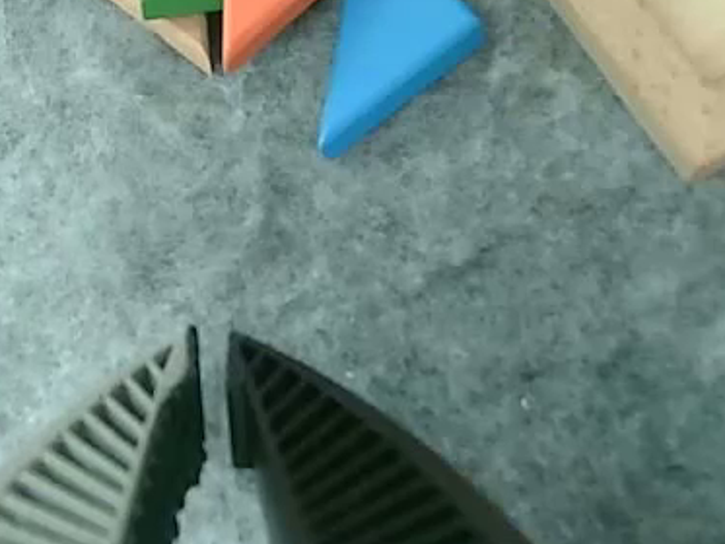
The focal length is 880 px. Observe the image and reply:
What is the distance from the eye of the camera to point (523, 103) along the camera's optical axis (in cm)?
14.3

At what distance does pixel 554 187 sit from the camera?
0.141 meters

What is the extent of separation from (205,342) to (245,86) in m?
0.044

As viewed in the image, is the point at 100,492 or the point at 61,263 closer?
the point at 100,492

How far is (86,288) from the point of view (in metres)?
0.146

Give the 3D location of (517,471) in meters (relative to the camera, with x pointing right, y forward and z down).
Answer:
(0.023, 0.138, 0.029)

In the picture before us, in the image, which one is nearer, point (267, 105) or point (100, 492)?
point (100, 492)

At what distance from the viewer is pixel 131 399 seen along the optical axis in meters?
0.111

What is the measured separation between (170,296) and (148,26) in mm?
48

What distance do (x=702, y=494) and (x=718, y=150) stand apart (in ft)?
0.162

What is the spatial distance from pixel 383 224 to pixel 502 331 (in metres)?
0.024

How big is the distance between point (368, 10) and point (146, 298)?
0.195 feet

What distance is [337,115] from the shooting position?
0.463 ft

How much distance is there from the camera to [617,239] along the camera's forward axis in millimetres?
140

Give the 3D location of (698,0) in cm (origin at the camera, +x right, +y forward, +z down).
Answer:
(5.1, 14.0, -4.2)

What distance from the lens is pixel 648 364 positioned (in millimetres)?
137

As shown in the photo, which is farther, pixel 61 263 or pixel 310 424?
pixel 61 263

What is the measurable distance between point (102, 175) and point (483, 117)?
65mm

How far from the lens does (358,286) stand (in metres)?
0.141

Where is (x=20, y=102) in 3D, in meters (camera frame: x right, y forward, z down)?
(-0.060, 0.148, -0.030)

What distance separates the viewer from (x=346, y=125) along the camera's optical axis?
141mm
